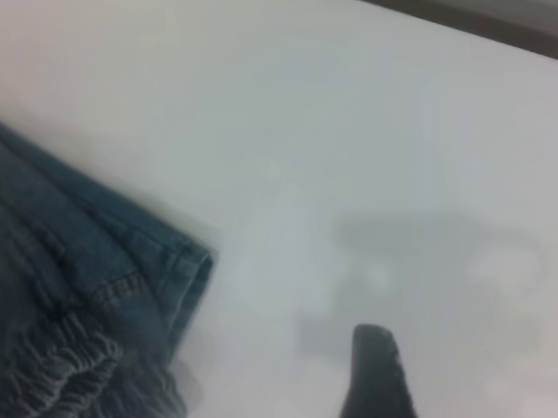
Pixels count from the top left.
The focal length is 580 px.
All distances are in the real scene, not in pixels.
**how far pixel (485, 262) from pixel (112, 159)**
27.1 cm

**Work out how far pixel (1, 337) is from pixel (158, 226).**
11.8 cm

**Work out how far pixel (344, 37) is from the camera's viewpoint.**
42.7 cm

